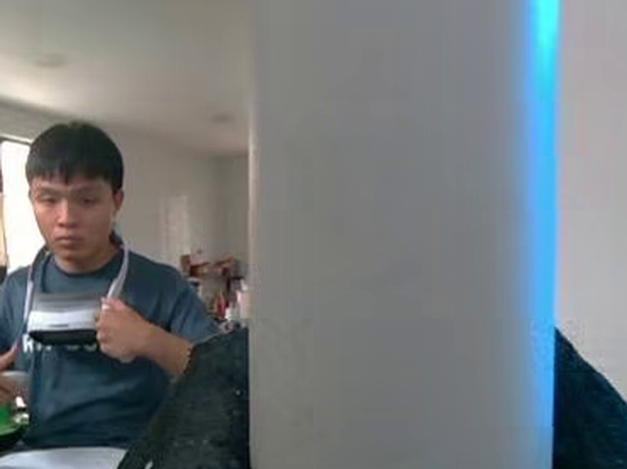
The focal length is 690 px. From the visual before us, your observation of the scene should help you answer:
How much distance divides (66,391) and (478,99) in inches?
49.07

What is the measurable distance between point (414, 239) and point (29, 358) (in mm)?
1262

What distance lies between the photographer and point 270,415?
62mm

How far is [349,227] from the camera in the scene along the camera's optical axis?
5.8 centimetres

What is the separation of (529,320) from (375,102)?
0.076ft

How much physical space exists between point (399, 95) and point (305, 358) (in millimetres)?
24

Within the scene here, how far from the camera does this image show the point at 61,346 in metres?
1.171

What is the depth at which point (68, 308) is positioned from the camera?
3.858 ft

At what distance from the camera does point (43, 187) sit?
3.700 feet

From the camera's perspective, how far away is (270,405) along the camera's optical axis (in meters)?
0.062

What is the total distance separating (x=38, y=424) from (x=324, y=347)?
1.279 metres

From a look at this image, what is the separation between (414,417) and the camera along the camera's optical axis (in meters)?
0.056

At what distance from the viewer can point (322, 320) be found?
2.31 inches

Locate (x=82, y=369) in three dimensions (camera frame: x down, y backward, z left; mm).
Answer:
(239, -1190, 408)

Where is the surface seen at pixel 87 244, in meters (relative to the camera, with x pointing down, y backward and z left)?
(0.019, -1.169, 0.385)

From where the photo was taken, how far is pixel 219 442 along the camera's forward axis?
64 mm

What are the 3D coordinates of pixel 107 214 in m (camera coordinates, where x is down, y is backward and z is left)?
(-0.033, -1.182, 0.354)

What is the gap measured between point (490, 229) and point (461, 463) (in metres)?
0.020
